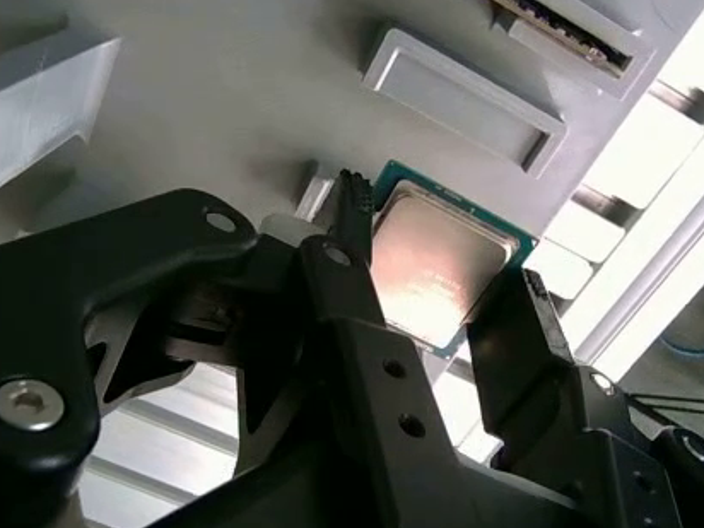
1. distance camera point (627, 361)
No need to be exact.
247 millimeters.
2. Taking 130 millimeters as the threshold, is point (335, 81) beyond it from the camera?
Yes.
3. Checking: how far is point (274, 168) from my camera right now? No need to be exact.
215 millimeters.
4. From this vantage point, how far off is point (680, 16)? No need to be exact.
186 millimeters.
5. Point (50, 366) vs point (152, 46), which is nearer the lens?
Point (50, 366).
6. Length of the straight line joining point (274, 168) and point (335, 81)? No need to be exact.
34 millimeters.
7. What is the distance between the camera and point (248, 516)? No need to be exact.
67 millimeters.
8. How far apart, point to point, are point (248, 516) and point (152, 46)? No need to be exact.
166 millimeters.
